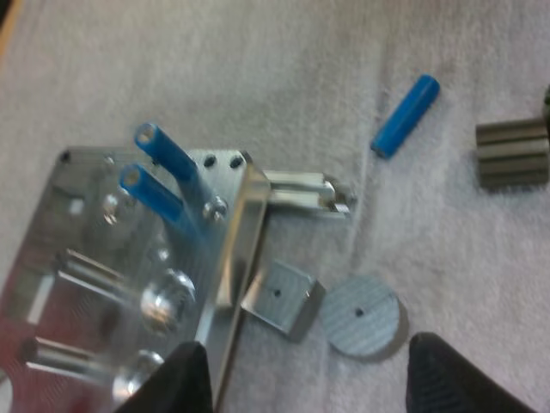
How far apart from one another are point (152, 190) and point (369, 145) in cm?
16.0

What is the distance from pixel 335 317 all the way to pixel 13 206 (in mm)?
371

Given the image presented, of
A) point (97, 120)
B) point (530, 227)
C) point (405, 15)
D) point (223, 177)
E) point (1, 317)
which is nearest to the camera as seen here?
point (530, 227)

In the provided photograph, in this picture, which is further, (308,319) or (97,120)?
(97,120)

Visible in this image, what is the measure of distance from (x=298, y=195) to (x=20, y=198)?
31.3cm

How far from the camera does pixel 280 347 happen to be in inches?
14.14

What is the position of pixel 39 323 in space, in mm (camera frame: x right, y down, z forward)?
(-174, 75, 372)

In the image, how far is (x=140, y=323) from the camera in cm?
34.1

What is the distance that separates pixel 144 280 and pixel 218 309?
0.057 meters

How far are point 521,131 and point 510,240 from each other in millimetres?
68

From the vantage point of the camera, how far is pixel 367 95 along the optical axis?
1.362 ft

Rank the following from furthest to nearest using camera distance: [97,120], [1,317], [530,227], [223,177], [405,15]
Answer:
[97,120]
[405,15]
[1,317]
[223,177]
[530,227]

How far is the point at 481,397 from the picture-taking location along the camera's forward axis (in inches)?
3.13

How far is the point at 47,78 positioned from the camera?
1.931 ft

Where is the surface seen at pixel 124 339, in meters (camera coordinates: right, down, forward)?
(-0.104, 0.080, 0.340)

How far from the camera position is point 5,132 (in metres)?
0.579

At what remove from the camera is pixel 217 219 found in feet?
1.150

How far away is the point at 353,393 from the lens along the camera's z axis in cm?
32.9

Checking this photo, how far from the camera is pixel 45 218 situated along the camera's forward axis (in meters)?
0.414

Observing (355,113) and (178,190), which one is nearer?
(178,190)

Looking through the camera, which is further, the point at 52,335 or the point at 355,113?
the point at 355,113

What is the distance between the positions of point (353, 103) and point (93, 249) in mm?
227

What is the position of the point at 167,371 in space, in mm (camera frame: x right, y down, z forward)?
(-21, 27, 92)
